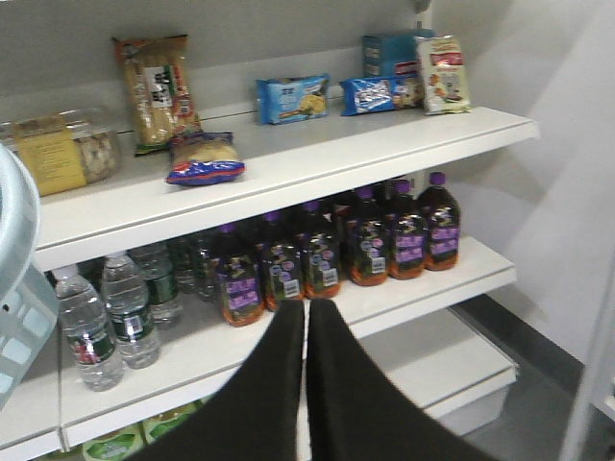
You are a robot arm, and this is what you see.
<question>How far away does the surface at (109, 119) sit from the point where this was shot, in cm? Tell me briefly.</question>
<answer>In camera coordinates, the surface at (109, 119) has a depth of 82.6 cm.</answer>
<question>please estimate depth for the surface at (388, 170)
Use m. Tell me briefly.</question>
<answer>The camera sees the surface at (388, 170) at a depth of 0.744 m.</answer>
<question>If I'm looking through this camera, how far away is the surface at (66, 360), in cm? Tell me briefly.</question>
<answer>In camera coordinates, the surface at (66, 360) has a depth of 79.7 cm.</answer>
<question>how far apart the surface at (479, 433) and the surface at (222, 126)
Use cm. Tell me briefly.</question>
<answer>The distance from the surface at (479, 433) to the surface at (222, 126) is 92.6 cm.</answer>
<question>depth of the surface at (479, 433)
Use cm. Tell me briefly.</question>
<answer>The surface at (479, 433) sits 114.5 cm from the camera.</answer>
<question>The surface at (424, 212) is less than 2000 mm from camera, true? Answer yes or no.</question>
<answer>yes</answer>
